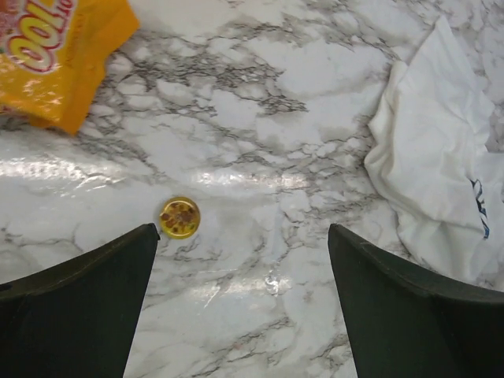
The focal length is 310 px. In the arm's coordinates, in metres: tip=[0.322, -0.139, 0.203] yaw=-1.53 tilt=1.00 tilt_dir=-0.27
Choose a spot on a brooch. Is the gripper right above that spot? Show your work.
Brooch: at (179, 216)
Where the gripper would land: (171, 220)
Gap right in the picture ≈ 0.008 m
Gap up in the picture ≈ 0.003 m
Picture right, in the arm's axes = (cos(yaw), sin(yaw)) = (cos(-1.53), sin(-1.53)) = (0.041, -0.999)
Picture up, in the arm's axes = (-sin(yaw), cos(yaw)) = (0.999, 0.041)
Move = gap right × picture right + gap up × picture up = 0.008 × (0.041, -0.999) + 0.003 × (0.999, 0.041) = (0.003, -0.008) m
Target = tip + move = (0.322, -0.139) + (0.003, -0.008) = (0.325, -0.147) m
Length of the move = √(0.003² + (-0.008)²) = 0.009 m
Lined up (within 0.02 m)? 0.009 < 0.02, so yes
